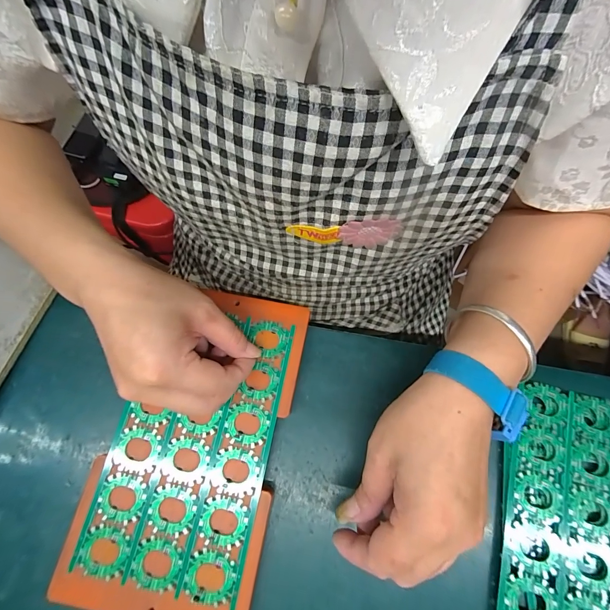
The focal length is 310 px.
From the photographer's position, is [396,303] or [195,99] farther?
[396,303]

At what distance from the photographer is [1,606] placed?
0.231 metres

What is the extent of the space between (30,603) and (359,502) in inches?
9.99

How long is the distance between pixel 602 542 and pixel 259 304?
316mm

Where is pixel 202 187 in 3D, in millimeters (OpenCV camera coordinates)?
(-62, -72, 194)

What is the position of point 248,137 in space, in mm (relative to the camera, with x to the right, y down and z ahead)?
(-26, -78, 146)

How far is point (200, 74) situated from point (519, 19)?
0.407 feet

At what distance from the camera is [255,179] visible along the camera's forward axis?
16.4 cm

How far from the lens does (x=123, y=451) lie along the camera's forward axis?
24.4cm

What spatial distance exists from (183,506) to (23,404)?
6.66 inches

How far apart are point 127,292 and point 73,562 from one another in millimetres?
200

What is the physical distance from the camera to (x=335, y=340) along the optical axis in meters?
0.279

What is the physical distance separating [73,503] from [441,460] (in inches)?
11.04

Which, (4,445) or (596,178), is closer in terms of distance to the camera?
(596,178)

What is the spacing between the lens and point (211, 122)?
5.90 inches

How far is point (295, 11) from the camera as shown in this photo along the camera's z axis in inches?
5.21

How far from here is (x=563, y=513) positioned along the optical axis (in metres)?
0.224

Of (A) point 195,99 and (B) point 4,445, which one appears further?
(B) point 4,445

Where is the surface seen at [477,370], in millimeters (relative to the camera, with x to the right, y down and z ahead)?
(106, 40, 187)

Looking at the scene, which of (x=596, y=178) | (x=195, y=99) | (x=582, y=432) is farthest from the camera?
(x=582, y=432)

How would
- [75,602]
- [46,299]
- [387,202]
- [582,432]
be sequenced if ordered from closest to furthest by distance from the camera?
[387,202], [75,602], [582,432], [46,299]

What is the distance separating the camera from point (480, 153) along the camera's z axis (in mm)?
149

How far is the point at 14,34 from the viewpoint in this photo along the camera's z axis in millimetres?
171
